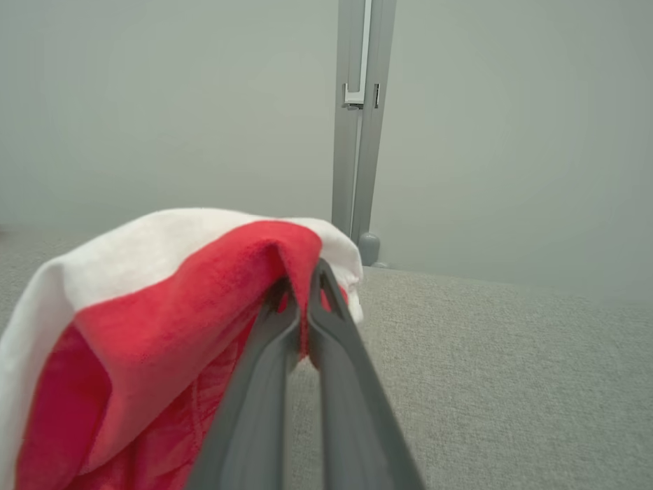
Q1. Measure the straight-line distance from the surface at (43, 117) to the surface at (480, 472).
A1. About 819 millimetres

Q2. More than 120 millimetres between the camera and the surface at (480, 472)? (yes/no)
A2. Yes

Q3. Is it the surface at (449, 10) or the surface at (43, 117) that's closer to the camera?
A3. The surface at (449, 10)

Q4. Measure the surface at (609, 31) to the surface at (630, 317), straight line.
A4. About 334 millimetres

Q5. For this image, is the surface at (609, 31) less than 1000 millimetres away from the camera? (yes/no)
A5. Yes

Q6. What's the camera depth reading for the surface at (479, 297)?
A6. About 321 millimetres

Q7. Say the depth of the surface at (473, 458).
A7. About 199 millimetres

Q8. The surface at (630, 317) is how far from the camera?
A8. About 313 millimetres

